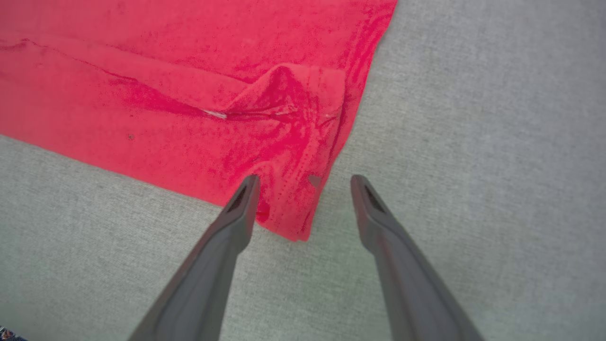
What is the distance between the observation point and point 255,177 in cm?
10.2

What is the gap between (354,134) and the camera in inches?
5.54

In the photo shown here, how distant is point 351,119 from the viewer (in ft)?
0.458

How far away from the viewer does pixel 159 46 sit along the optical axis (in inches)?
5.85

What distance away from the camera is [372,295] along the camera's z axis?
0.444ft

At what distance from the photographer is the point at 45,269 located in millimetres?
148

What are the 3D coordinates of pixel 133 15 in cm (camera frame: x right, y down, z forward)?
(-11.4, -10.4, 15.2)

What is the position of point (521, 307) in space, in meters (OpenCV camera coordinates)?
(0.134, 0.085, 0.133)

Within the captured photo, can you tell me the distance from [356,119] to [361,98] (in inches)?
0.56

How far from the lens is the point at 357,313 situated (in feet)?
0.444

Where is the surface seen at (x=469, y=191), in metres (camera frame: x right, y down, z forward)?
(0.102, 0.014, 0.138)

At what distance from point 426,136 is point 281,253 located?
0.112 m

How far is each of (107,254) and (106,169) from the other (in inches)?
2.14

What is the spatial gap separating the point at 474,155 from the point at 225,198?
15.4cm

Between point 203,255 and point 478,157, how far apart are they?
0.519ft

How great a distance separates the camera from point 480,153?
0.140 metres

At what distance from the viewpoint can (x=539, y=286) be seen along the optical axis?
134 millimetres
